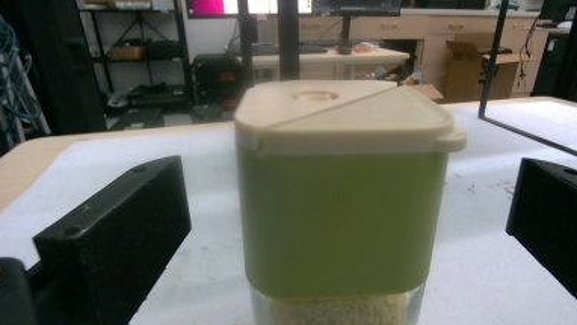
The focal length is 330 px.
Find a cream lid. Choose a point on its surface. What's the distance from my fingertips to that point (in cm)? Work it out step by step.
Where the fingertips would meet: pixel (342, 178), depth ~ 11.4 cm
Cream lid: pixel (339, 123), depth ~ 8.1 cm
Ahead = object depth - fingertip depth = 8.1 - 11.4 = -3.3 cm
Right of the fingertips ~ -0.4 cm
Down from the fingertips ~ -1.6 cm
Total distance = sqrt(ahead**2 + right**2 + down**2) = sqrt((-3.3)**2 + (-0.4)**2 + (-1.6)**2) = 3.7 cm
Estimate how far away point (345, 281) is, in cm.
9.4
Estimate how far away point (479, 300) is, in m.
0.19
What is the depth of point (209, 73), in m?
2.60
